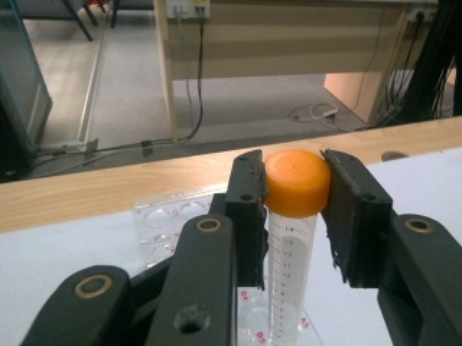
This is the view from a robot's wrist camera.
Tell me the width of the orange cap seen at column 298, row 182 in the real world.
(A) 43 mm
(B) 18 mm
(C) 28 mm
B
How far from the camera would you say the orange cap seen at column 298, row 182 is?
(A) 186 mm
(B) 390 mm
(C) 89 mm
C
